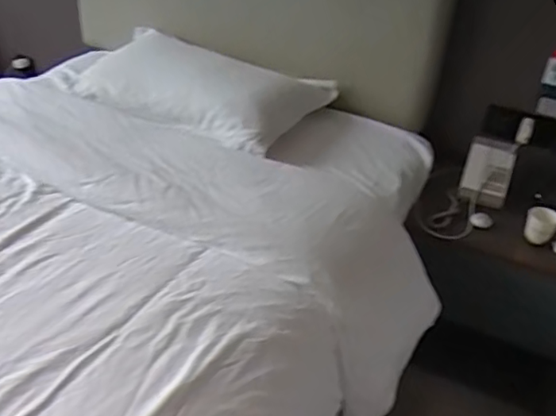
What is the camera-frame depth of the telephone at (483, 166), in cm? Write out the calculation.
Opposite edges: (495, 139), (479, 204)
Real size across the line of sight ≈ 19.5 cm
Size in pixels = √((495 - 479)² + (204 - 139)²) = 67 px
Focal length ≈ 580 px
Distance = focal length × real size / size in pixels = 580 × 19.5 / 67 = 168.8 cm
